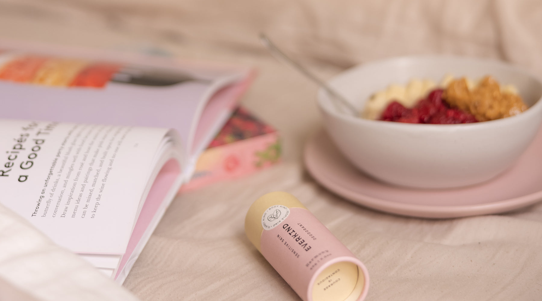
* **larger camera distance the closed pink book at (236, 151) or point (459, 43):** point (459, 43)
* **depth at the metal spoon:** 57.3 cm
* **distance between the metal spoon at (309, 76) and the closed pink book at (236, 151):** 9.1 cm
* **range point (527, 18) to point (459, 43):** 7.1 cm
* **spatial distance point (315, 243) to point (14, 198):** 20.2 cm
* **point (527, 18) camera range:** 64.0 cm
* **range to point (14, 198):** 44.9 cm
